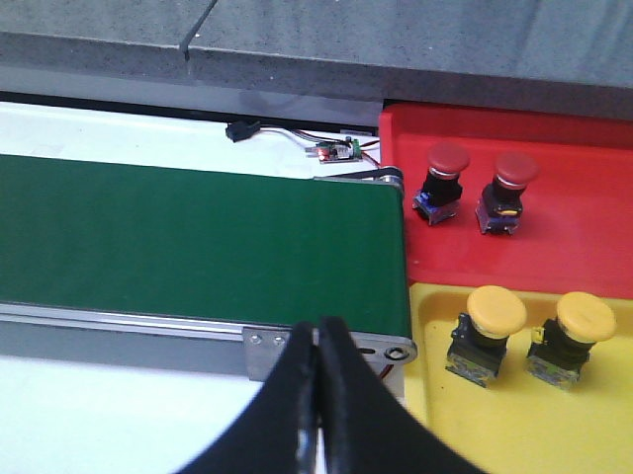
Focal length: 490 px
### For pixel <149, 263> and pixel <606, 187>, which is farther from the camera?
Pixel <606, 187> is more distant.

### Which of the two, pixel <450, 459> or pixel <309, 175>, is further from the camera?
Pixel <309, 175> is more distant.

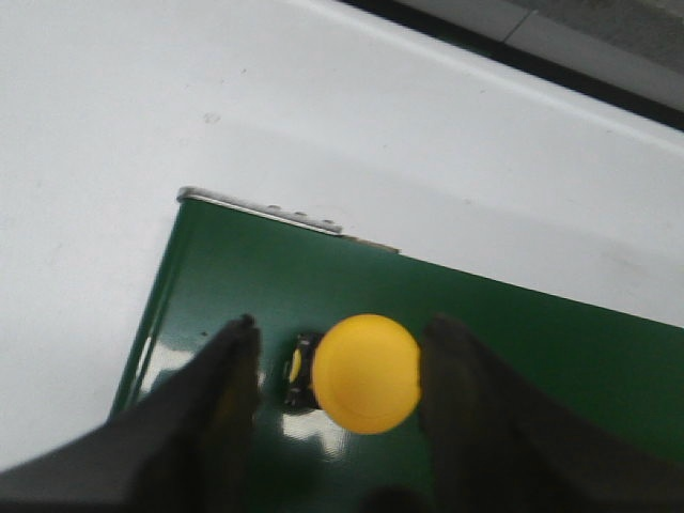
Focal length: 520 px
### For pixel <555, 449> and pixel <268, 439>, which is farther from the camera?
Pixel <268, 439> is more distant.

